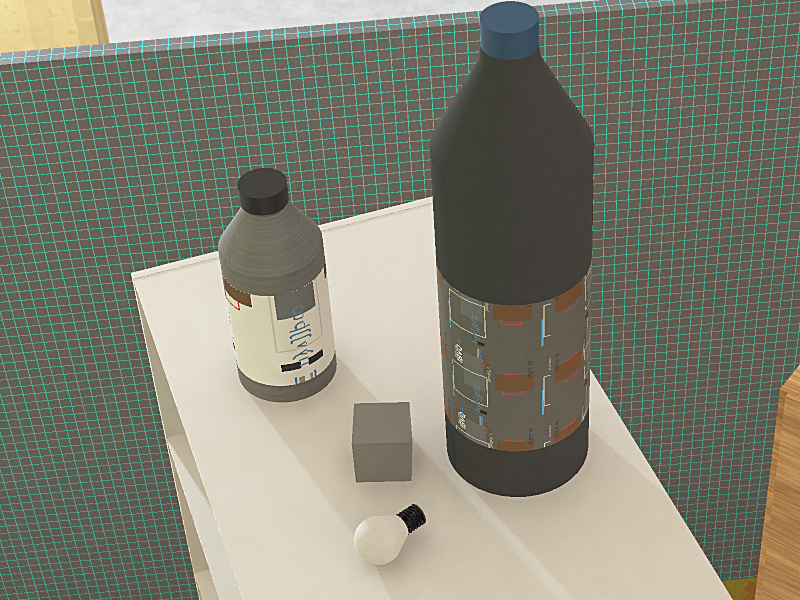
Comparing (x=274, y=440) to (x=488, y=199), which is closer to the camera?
(x=488, y=199)

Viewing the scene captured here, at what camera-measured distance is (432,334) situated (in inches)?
46.08

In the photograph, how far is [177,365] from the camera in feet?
3.813

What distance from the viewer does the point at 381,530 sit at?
3.305 feet

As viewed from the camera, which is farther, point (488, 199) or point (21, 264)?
point (21, 264)

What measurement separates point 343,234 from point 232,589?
263 mm

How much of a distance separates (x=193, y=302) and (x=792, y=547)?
44.5 centimetres

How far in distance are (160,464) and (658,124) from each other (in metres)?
0.677

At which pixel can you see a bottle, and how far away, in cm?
[514,265], 93.6 cm

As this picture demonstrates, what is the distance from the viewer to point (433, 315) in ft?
3.887

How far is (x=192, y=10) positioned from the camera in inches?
165.09

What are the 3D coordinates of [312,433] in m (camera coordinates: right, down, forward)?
(-0.055, 0.084, 1.108)

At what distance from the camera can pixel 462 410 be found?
3.376 feet

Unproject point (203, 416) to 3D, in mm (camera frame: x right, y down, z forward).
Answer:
(-126, 75, 1125)

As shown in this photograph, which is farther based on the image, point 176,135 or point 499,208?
point 176,135

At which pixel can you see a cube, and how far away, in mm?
(382, 442), 1051 mm

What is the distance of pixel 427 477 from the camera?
3.522ft

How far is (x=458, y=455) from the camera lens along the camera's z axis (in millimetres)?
1061

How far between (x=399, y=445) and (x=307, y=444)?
7.6 centimetres
